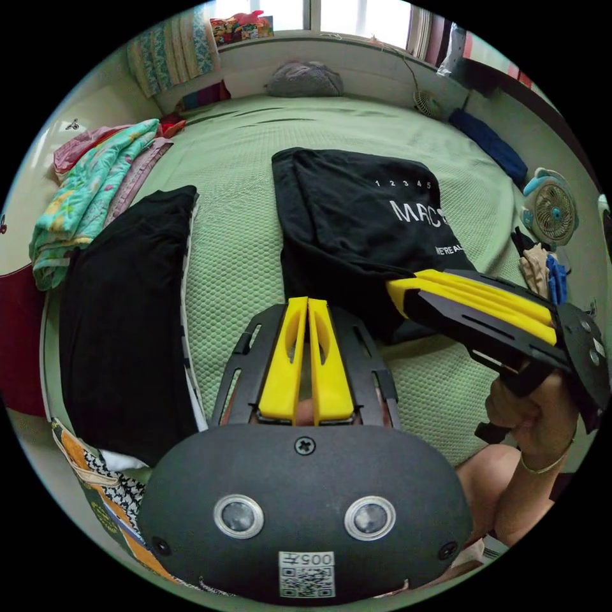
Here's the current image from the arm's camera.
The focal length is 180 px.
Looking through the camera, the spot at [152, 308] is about 0.17 meters away.
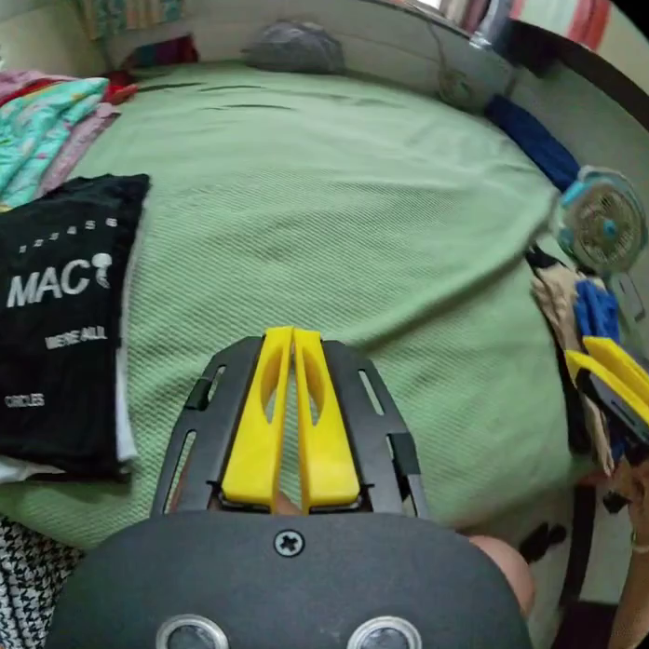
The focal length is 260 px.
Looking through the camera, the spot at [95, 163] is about 0.44 meters away.
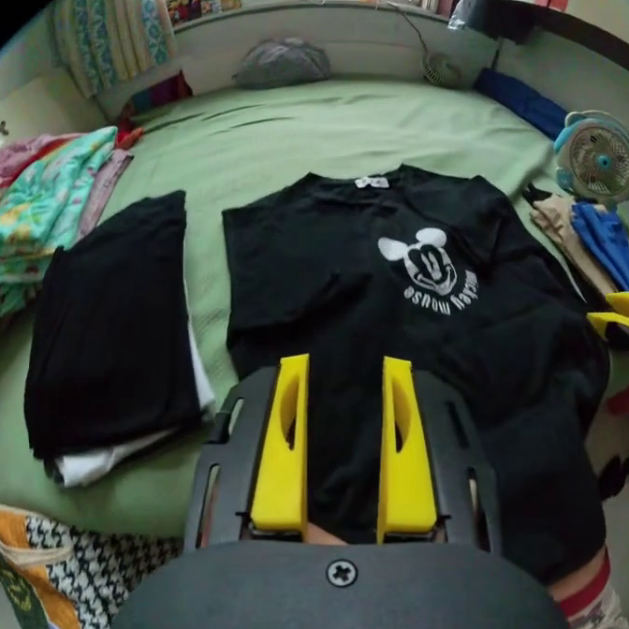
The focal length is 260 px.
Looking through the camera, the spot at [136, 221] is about 0.32 meters away.
